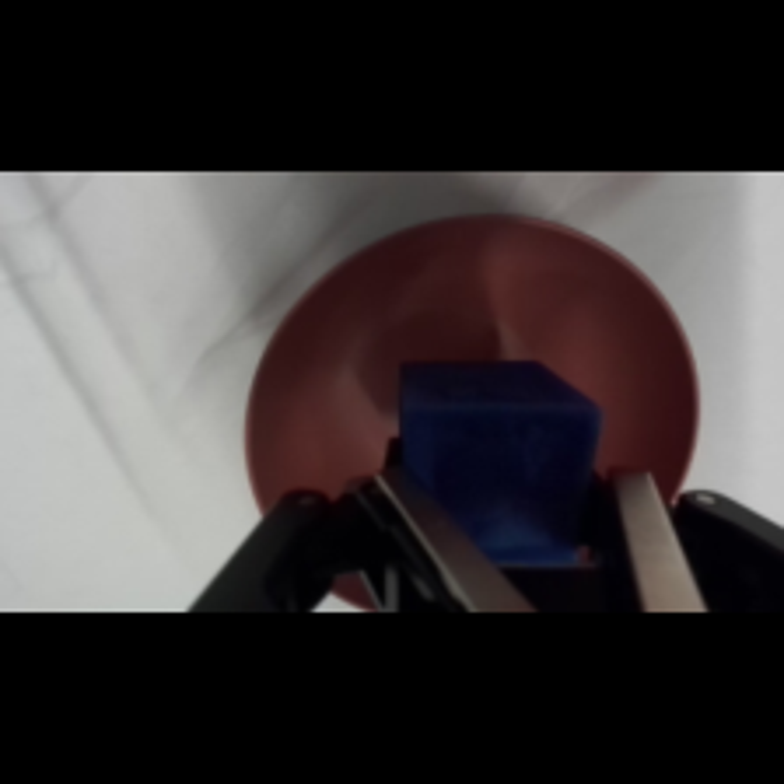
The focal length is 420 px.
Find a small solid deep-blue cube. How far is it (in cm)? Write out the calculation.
Location: (509, 449)
Opposite edges: (404, 463), (593, 463)
Span in the image = 593 - 404 = 189 px
True span ≈ 5.3 cm
Distance = focal length * true span / span in the image = 420 * 5.3 / 189 = 11.8 cm
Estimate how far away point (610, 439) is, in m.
0.198
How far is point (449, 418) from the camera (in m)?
0.116
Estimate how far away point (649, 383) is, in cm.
17.6
